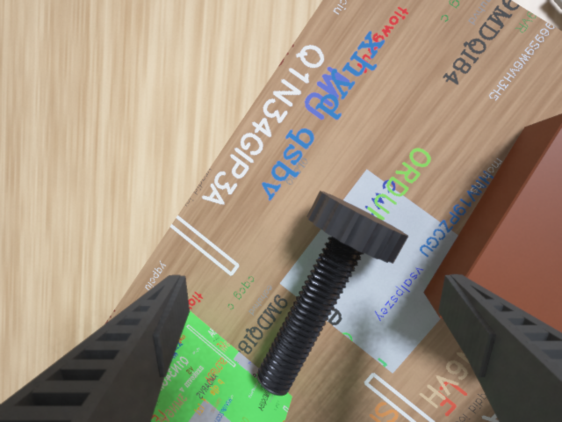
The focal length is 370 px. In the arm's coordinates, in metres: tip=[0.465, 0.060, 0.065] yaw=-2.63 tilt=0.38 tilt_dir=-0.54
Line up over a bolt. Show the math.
Bolt: pixel (326, 284)
Spot straight below the gripper: (322, 273)
Offset right in the picture ≈ 0.002 m
Offset up in the picture ≈ -0.003 m
Picture right, in the arm's axes = (cos(yaw), sin(yaw)) = (cos(-2.63), sin(-2.63)) = (-0.872, -0.490)
Picture up, in the arm's axes = (-sin(yaw), cos(yaw)) = (0.490, -0.872)
Move = offset right · picture right + offset up · picture up = 0.002 · (-0.872, -0.490) + (-0.003) · (0.490, -0.872) = (-0.003, 0.002) m
Target = tip + move = (0.465, 0.060) + (-0.003, 0.002) = (0.462, 0.062) m
Length of the move = √((-0.003)² + 0.002²) = 0.004 m
Lined up before the move (within 0.02 m)? 0.004 < 0.02, so yes
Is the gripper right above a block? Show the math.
Block: pixel (516, 229)
Spot straight below the gripper: (322, 273)
Offset right in the picture ≈ 0.065 m
Offset up in the picture ≈ 0.021 m
Picture right, in the arm's axes = (cos(yaw), sin(yaw)) = (cos(-2.63), sin(-2.63)) = (-0.872, -0.490)
Picture up, in the arm's axes = (-sin(yaw), cos(yaw)) = (0.490, -0.872)
Move = offset right · picture right + offset up · picture up = 0.065 · (-0.872, -0.490) + 0.021 · (0.490, -0.872) = (-0.046, -0.050) m
Target = tip + move = (0.465, 0.060) + (-0.046, -0.050) = (0.419, 0.010) m
Length of the move = √((-0.046)² + (-0.050)²) = 0.068 m
Lined up (within 0.02 m)? 0.068 ≥ 0.02, so no
